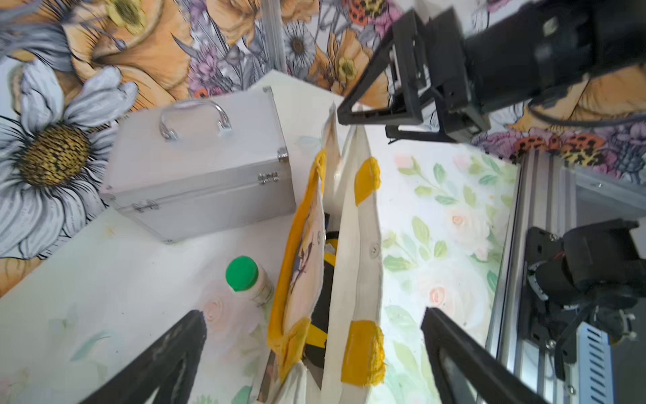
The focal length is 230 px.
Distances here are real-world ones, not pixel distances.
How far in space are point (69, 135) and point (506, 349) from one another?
0.761 metres

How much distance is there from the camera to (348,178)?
0.892ft

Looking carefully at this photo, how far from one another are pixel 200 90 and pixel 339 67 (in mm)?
392

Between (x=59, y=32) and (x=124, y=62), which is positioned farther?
(x=124, y=62)

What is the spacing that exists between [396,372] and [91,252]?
21.83 inches

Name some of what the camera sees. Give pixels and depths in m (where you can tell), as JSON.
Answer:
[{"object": "green cap", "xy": [241, 270], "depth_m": 0.295}, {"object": "shut silver case", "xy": [202, 182], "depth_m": 0.324}, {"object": "counter", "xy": [105, 280], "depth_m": 0.392}, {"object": "pouch", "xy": [360, 224]}]

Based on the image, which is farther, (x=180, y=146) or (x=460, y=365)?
(x=180, y=146)

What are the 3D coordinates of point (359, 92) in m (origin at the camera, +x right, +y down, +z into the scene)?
(0.038, -0.084, 0.199)

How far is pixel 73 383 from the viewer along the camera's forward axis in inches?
12.58

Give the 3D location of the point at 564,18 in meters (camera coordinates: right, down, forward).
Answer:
(0.148, -0.098, 0.134)

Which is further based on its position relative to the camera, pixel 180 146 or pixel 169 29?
pixel 169 29

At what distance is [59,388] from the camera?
31.7cm

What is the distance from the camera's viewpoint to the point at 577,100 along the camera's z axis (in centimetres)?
44.1

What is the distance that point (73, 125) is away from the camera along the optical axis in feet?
1.242

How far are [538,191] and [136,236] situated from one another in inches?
31.98

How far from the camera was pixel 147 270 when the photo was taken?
0.400 m

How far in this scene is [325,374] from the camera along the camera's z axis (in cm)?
18.2

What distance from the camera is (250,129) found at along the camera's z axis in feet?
1.160
